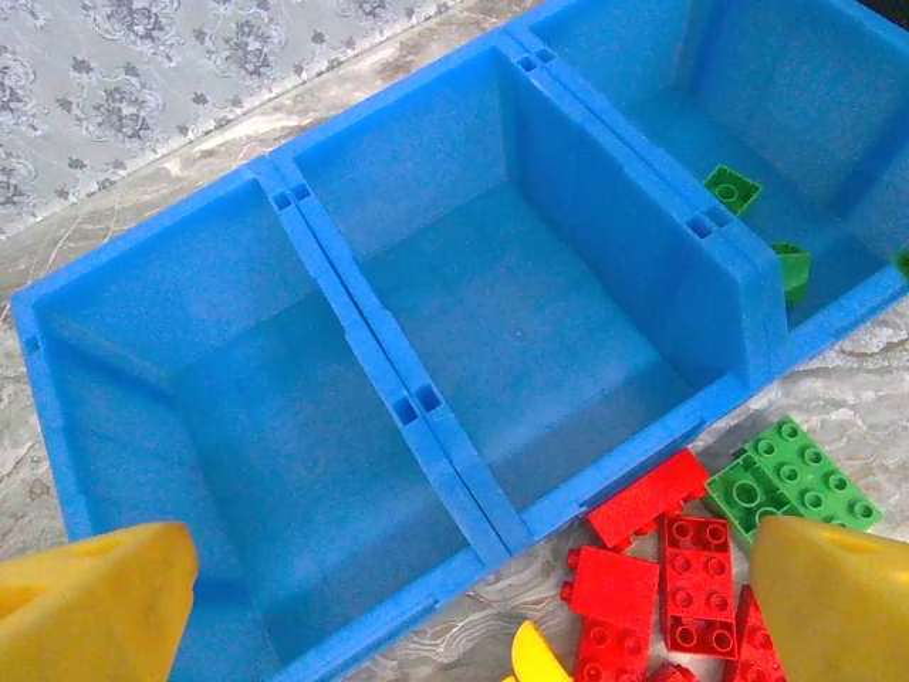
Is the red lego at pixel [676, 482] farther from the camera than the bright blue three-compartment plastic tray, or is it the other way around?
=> The red lego.
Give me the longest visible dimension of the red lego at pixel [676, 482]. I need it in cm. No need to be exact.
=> 6 centimeters.
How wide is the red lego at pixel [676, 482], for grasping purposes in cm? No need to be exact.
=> 2 centimeters.
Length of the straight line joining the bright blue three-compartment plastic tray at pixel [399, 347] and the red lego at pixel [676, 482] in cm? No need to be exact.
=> 16 centimeters.
